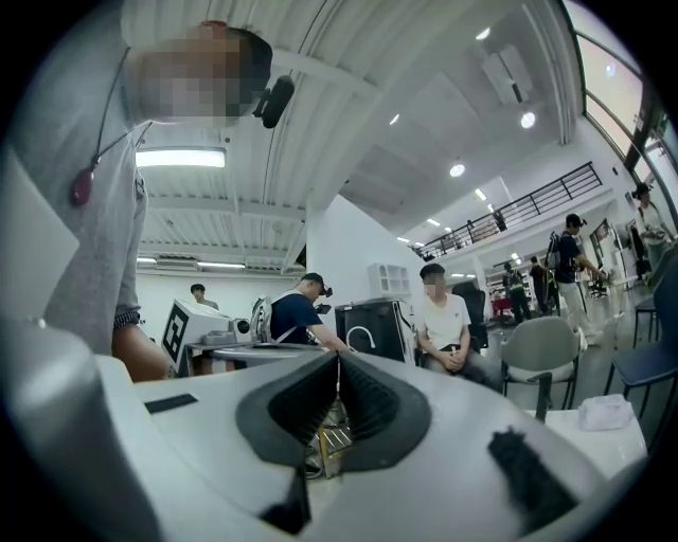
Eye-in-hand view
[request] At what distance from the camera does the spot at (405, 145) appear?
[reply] 357 cm
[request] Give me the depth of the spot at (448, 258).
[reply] 538 cm
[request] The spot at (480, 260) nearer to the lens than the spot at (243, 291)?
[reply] No
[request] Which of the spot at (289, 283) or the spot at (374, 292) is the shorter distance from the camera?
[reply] The spot at (374, 292)
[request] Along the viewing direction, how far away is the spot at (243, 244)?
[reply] 293 cm
